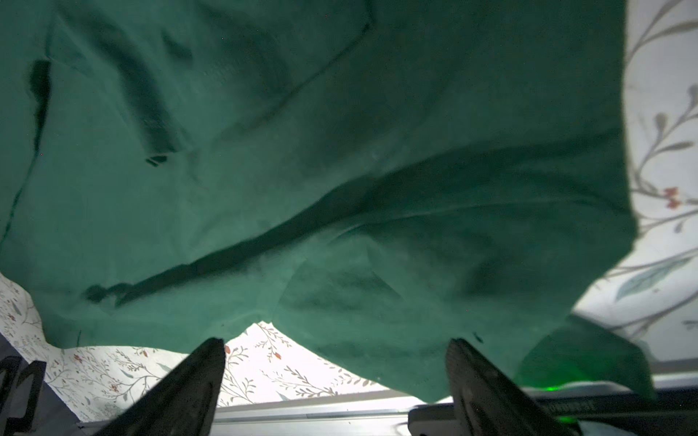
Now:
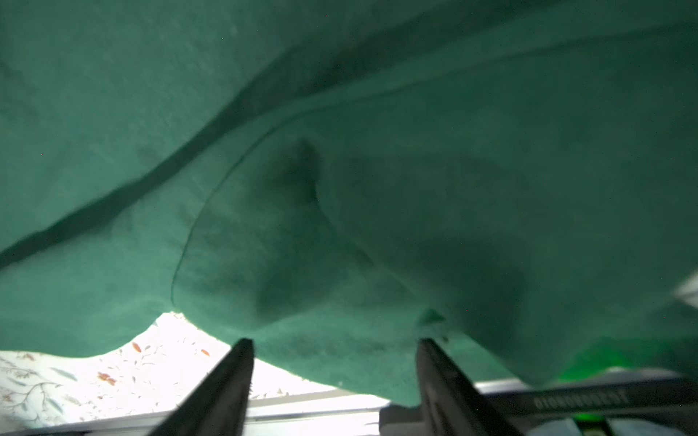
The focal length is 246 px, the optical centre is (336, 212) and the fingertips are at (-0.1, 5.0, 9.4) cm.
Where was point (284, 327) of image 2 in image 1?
[341, 335]
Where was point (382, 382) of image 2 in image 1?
[408, 380]
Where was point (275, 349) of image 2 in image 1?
[334, 351]
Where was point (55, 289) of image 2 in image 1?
[199, 302]
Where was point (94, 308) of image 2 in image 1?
[220, 316]
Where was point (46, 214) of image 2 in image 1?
[193, 255]
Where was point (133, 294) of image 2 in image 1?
[252, 308]
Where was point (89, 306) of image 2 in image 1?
[218, 314]
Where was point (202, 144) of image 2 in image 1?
[306, 227]
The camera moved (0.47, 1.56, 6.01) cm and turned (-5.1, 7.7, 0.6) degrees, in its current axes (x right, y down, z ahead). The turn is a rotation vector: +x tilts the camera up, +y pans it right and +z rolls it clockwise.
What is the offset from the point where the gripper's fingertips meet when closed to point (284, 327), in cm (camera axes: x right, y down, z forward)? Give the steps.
In image 1: (341, 335)
Lens distortion: small
Corrected for the turn = (341, 335) rotated by (5.1, -7.7, -0.6) degrees = (309, 309)
Shift in x = 309 − 284 = 25 px
Pixels from centre = 309 − 336 = -27 px
Depth = (focal length × move right − pixels from centre × move ahead) ÷ shift = (246 × 0.47 − (-27) × 6.01) ÷ 25 = (115.62 − (-162.27)) ÷ 25 = 277.89 ÷ 25 = 11.1 cm
Right of the camera ≈ -2.4 cm
Down from the camera ≈ 4.9 cm
From the fingertips = (right, down, depth) − fingertips = (-2.4, 4.9, 11.1) − (-0.1, 5.0, 9.4) = (-2.3, -0.1, 1.7) cm
If I closed now, would that point be between the fingertips? no
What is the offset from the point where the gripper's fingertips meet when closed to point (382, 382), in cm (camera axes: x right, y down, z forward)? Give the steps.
In image 1: (408, 380)
Lens distortion: small
Corrected for the turn = (408, 380) rotated by (5.1, -7.7, -0.6) degrees = (372, 345)
Shift in y = 345 − 382 = -37 px
Pixels from centre = 345 − 212 = 133 px
Depth = (focal length × move down − pixels from centre × move ahead) ÷ shift = (246 × 1.56 − 133 × 6.01) ÷ (-37) = (383.76 − 799.33) ÷ (-37) = -415.57 ÷ (-37) = 11.2 cm
Right of the camera ≈ 2.1 cm
Down from the camera ≈ 7.3 cm
From the fingertips = (right, down, depth) − fingertips = (2.1, 7.3, 11.2) − (-0.1, 5.0, 9.4) = (2.2, 2.3, 1.8) cm
If I closed now, would that point be between the fingertips? no
